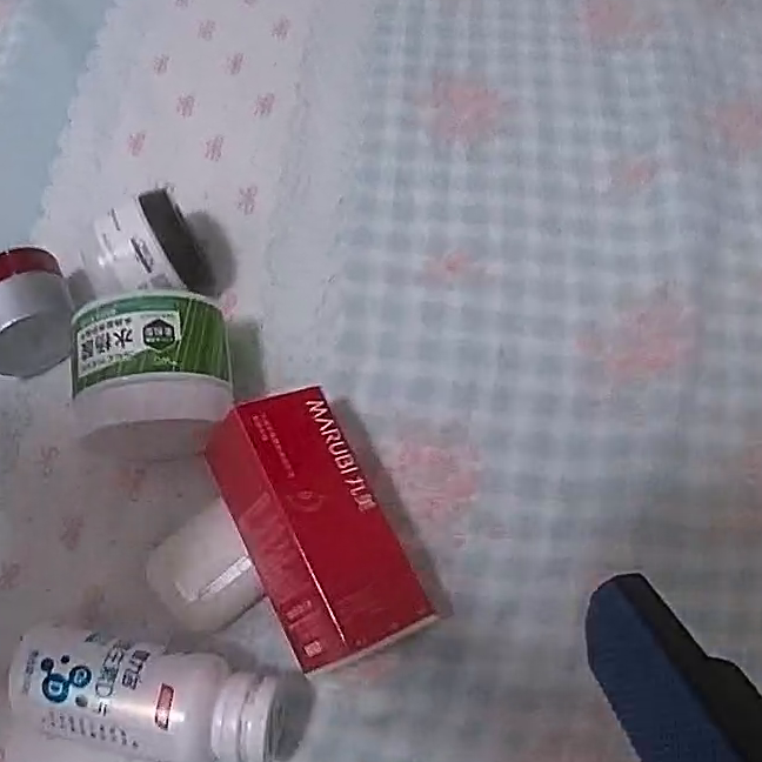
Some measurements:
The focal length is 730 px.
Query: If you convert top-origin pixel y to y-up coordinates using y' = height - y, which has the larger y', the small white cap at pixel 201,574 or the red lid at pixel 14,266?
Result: the red lid
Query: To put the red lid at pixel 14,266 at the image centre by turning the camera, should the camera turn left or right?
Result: left
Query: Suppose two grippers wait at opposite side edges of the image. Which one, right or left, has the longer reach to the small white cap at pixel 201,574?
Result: right
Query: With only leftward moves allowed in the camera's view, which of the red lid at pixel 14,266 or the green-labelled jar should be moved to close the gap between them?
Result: the green-labelled jar
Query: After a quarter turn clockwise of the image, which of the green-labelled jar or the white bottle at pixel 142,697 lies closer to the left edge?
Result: the white bottle
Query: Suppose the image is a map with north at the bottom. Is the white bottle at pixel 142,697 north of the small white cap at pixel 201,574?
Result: yes
